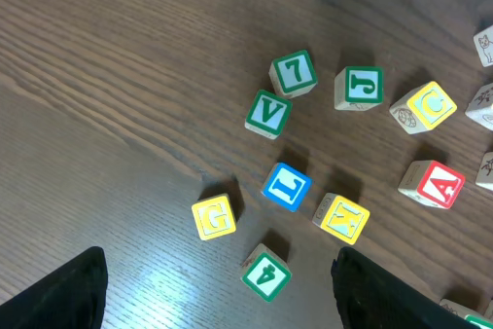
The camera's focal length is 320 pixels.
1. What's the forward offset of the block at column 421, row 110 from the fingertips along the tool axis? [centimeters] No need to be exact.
That'd be 17 cm.
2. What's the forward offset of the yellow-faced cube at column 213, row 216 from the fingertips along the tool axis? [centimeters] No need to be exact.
That'd be 14 cm.
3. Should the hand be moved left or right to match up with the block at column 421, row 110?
Right, I think.
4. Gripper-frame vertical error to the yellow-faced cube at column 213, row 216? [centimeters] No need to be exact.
It's 9 cm down in the gripper's frame.
